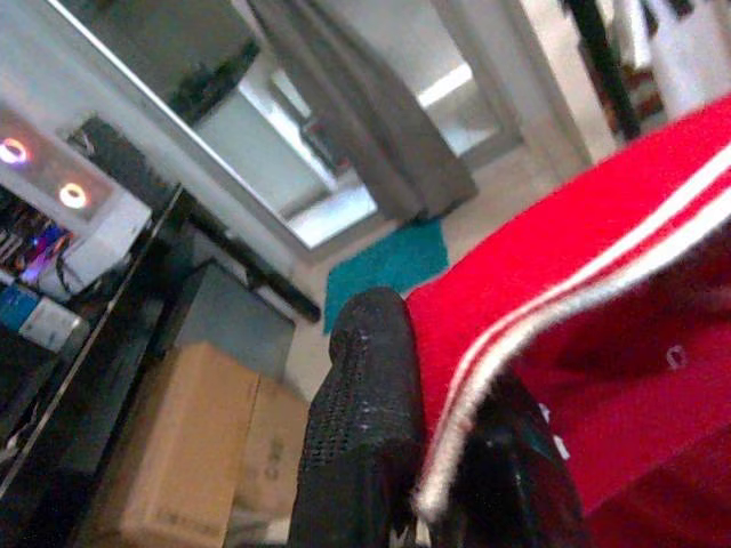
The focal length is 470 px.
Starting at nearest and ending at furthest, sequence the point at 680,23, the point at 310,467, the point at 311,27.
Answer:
the point at 310,467, the point at 680,23, the point at 311,27

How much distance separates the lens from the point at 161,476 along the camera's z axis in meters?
0.917

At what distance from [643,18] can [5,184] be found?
114.2cm

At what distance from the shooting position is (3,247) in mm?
1045

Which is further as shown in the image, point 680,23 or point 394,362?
point 680,23

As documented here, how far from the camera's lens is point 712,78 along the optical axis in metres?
0.610

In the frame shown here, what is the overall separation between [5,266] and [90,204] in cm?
24.9

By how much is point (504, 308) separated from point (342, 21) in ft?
4.009

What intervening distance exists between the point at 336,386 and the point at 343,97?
1.237 meters

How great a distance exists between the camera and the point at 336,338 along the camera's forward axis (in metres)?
0.079

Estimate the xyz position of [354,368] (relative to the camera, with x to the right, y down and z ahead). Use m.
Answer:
(-0.002, 0.013, 0.065)

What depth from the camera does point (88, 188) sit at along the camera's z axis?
1042mm

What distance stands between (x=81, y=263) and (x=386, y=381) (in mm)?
1171

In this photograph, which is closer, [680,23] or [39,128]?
[680,23]

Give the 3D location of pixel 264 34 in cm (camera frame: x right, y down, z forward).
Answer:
(-26.3, -60.3, 116.3)

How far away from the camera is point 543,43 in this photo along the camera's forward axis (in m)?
0.938

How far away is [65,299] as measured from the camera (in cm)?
107.4

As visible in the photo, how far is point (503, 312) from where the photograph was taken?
61 millimetres

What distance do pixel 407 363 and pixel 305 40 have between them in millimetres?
1229

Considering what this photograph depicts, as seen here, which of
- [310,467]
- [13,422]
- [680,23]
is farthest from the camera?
[13,422]

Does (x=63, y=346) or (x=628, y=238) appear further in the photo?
(x=63, y=346)

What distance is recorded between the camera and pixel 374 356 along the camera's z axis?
0.065 meters

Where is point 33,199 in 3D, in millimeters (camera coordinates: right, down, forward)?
(-689, -154, 947)
